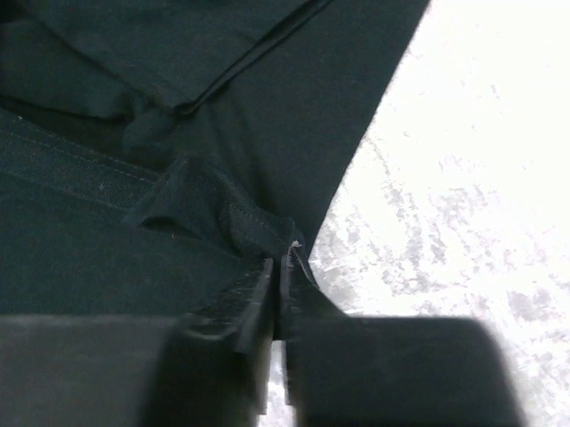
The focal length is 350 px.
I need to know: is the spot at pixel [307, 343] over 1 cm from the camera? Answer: Yes
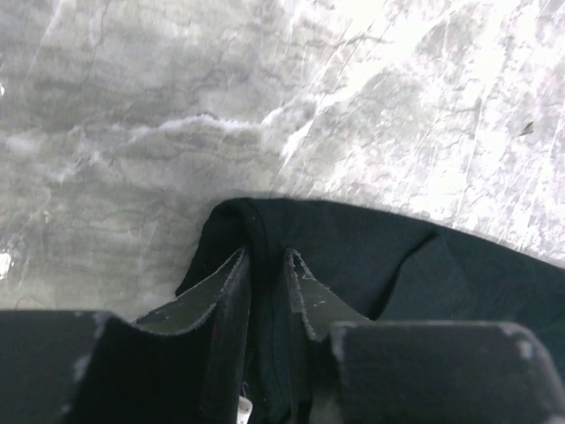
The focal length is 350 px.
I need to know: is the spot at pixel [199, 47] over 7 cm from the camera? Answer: Yes
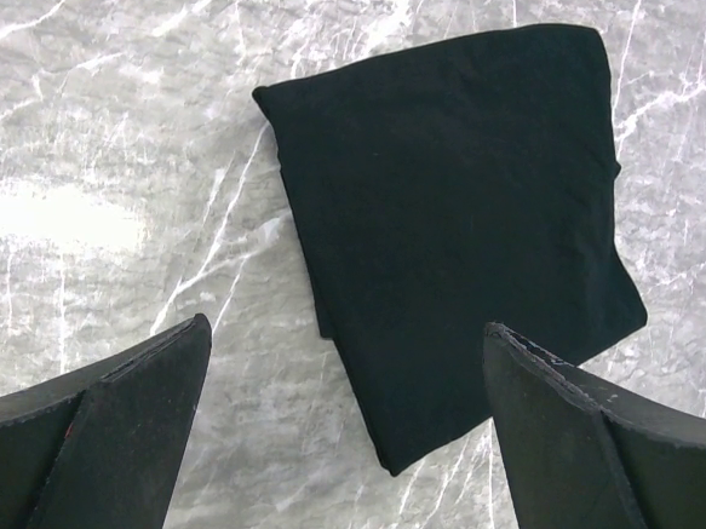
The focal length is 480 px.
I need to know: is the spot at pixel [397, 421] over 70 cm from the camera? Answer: No
